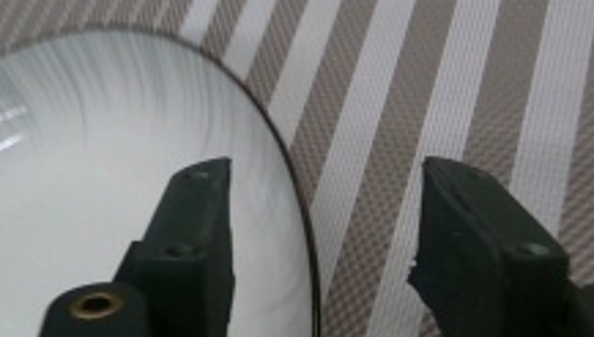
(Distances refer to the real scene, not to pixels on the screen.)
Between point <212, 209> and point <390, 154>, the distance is 0.07 m.
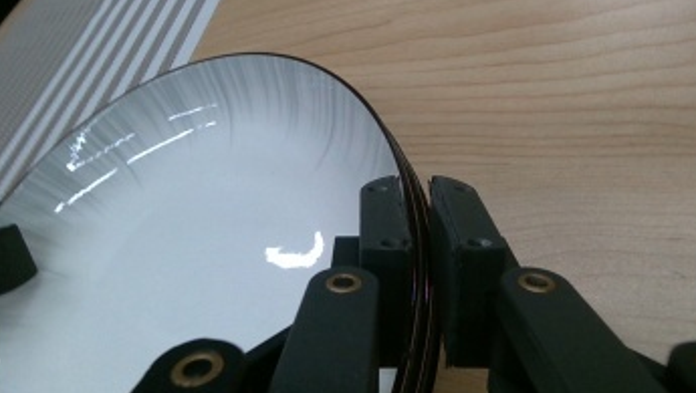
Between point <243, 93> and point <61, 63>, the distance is 0.28 m.
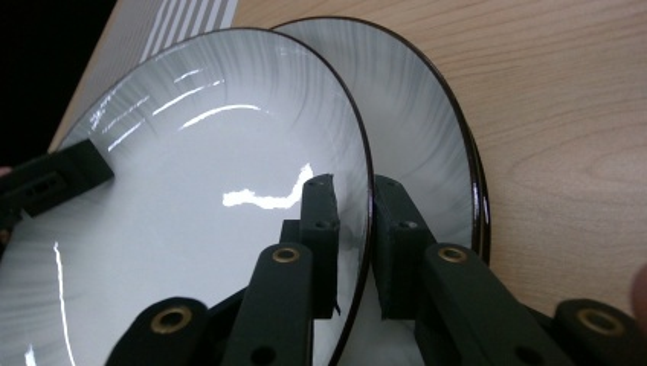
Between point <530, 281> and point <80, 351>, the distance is 0.20 m.
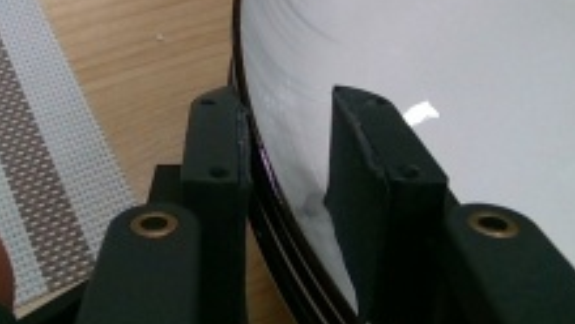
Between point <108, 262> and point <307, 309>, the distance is 0.04 m.
